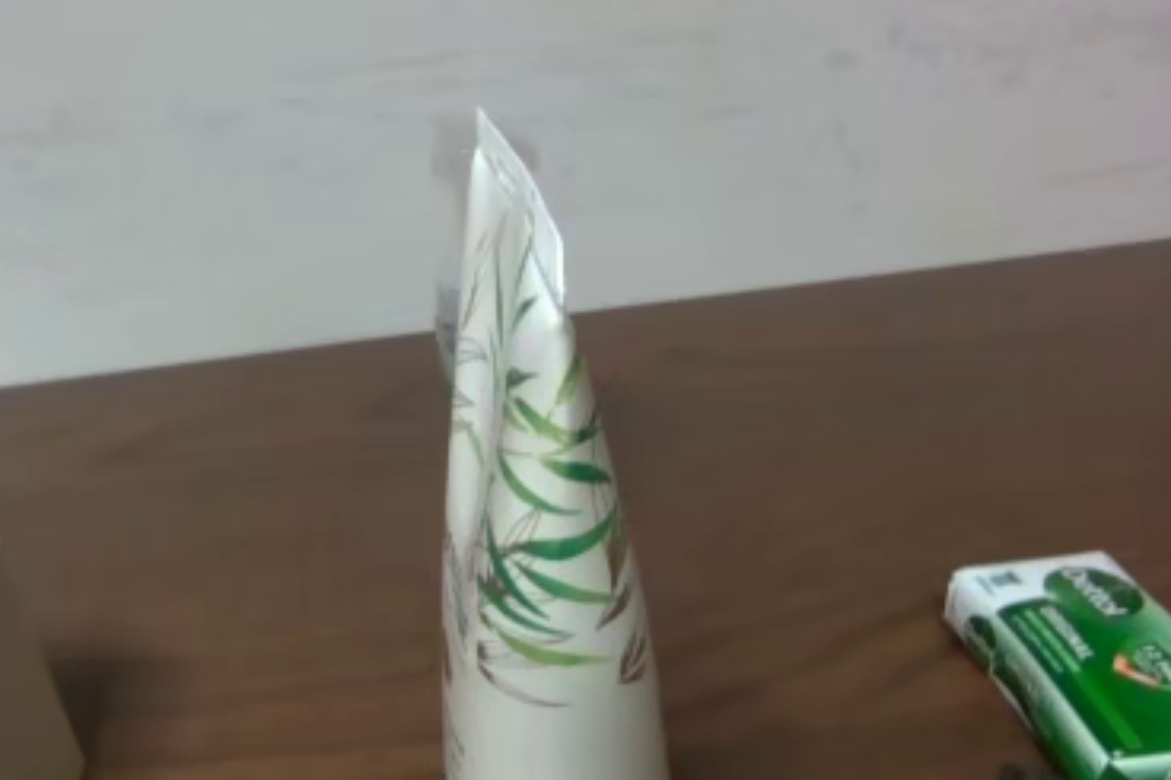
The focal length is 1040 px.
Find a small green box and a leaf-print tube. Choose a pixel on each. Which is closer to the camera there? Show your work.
Small green box: pixel (1156, 727), depth ≈ 27.4 cm
Leaf-print tube: pixel (555, 727), depth ≈ 17.5 cm
Compare the depths: 17.5 < 27.4
Answer: leaf-print tube
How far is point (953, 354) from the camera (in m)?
0.525
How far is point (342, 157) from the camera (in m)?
0.548
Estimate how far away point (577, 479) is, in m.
0.159
